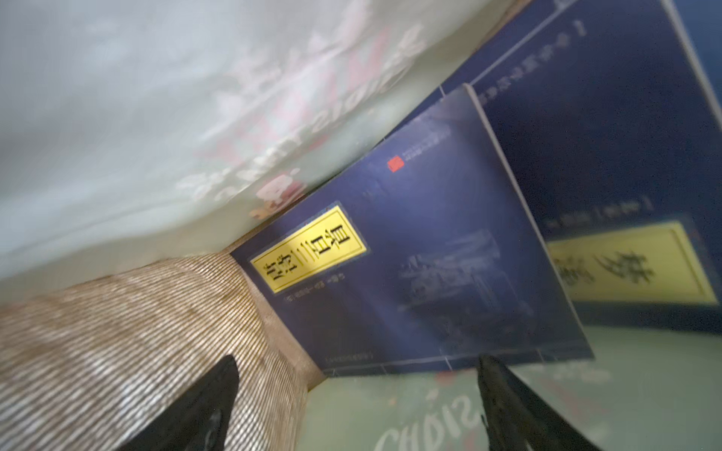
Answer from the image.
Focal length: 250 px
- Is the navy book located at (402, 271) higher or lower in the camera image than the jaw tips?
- Higher.
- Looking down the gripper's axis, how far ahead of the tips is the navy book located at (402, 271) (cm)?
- Approximately 5.4cm.
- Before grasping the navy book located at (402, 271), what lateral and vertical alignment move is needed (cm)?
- Right by 2.3cm, then up by 0.1cm.
